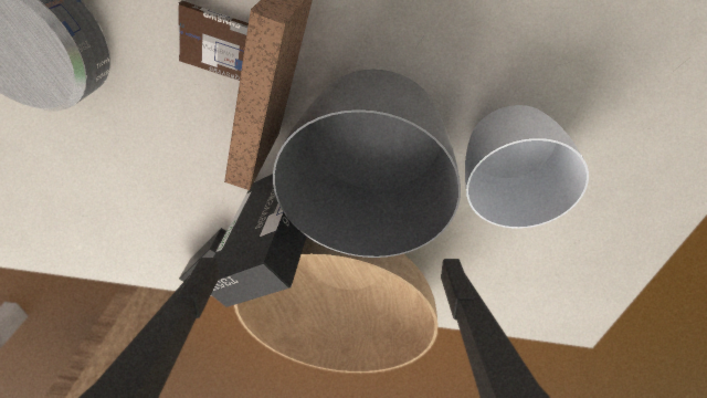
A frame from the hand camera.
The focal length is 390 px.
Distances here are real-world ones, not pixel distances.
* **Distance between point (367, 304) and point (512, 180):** 19.6 cm
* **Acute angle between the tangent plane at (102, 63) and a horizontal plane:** 90°
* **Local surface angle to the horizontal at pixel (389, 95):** 85°
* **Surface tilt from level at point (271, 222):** 90°
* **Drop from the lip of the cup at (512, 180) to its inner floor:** 4.6 cm
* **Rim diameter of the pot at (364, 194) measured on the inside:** 10.7 cm
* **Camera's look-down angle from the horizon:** 49°
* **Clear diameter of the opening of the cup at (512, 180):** 6.6 cm
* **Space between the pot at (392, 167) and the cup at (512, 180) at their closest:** 0.7 cm
